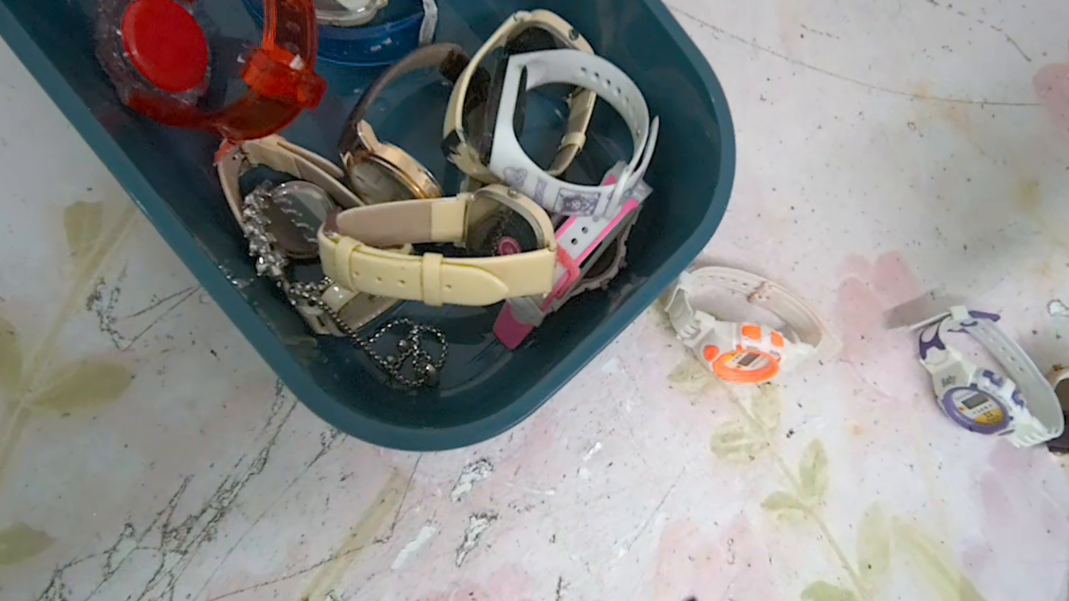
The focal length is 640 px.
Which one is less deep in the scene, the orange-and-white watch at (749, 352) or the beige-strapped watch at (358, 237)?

the beige-strapped watch

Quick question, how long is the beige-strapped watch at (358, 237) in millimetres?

71 millimetres

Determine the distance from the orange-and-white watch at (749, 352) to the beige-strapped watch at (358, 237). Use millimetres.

148 millimetres

